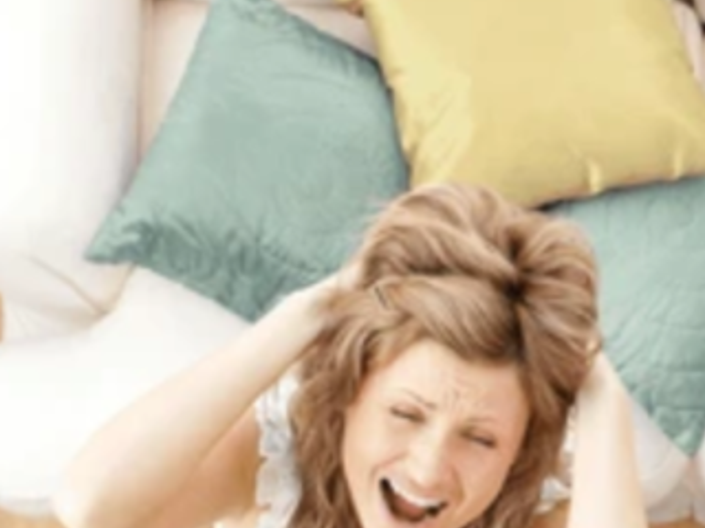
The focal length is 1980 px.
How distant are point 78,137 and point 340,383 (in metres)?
0.80

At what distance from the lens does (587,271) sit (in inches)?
60.8

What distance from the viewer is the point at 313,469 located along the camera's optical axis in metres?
1.73

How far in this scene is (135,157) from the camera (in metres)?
2.43

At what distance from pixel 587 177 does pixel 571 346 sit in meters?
0.70

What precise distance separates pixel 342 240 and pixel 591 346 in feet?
2.28

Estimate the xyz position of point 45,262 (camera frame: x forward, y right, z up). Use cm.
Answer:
(230, -35, 0)

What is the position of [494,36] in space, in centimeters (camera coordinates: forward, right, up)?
(224, 16, 26)

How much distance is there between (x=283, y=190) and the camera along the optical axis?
2.22 metres

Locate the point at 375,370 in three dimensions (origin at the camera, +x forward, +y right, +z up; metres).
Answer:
(1.56, 0.02, -0.08)

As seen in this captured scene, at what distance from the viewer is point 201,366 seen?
1.70m

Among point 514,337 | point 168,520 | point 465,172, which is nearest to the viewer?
point 514,337

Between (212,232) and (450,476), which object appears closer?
(450,476)

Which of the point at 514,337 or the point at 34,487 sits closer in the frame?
the point at 514,337

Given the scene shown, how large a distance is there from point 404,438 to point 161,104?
1.02m

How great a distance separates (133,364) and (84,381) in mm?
59

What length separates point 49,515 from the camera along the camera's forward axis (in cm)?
254

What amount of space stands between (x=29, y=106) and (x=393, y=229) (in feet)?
2.78

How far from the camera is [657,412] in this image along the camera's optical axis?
2.19 meters

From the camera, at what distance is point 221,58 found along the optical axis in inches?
90.1

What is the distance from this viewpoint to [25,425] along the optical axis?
2310 mm

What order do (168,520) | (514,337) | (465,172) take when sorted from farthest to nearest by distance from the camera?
(465,172), (168,520), (514,337)
